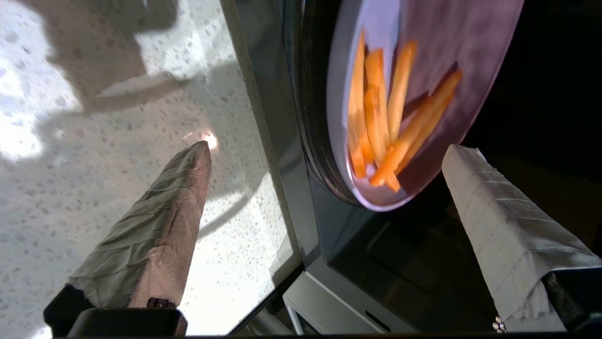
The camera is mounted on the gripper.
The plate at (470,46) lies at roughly 0.229 meters from the camera.
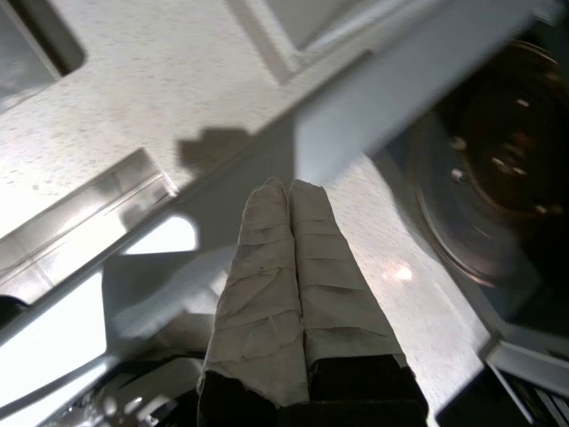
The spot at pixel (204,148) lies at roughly 0.458 meters from the camera.
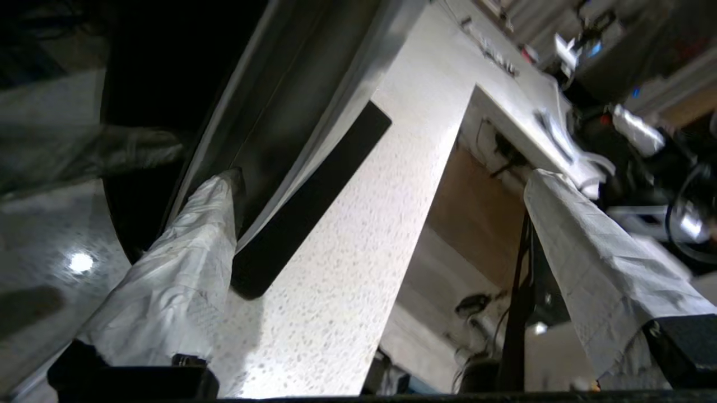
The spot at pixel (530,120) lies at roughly 0.832 meters from the camera.
